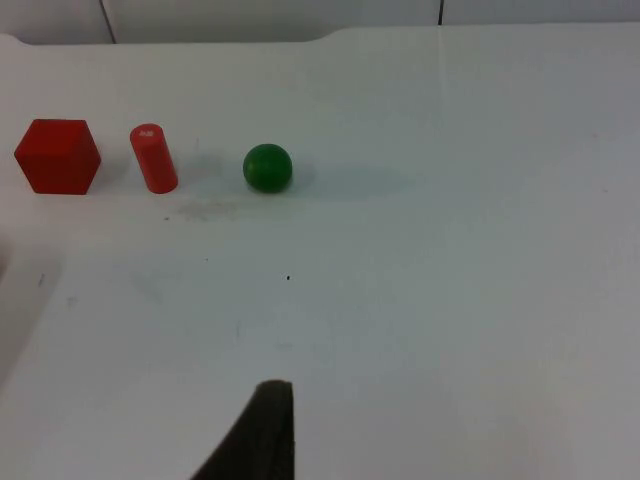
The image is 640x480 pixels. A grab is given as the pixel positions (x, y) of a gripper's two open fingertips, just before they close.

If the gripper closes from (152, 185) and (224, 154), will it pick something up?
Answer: No

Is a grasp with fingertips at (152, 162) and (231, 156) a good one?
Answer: No

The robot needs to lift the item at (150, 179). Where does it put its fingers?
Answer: [[127, 168], [182, 153]]

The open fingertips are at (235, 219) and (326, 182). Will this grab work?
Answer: No

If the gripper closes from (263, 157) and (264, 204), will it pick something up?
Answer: Yes

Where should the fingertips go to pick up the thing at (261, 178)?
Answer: [[224, 197], [315, 165]]

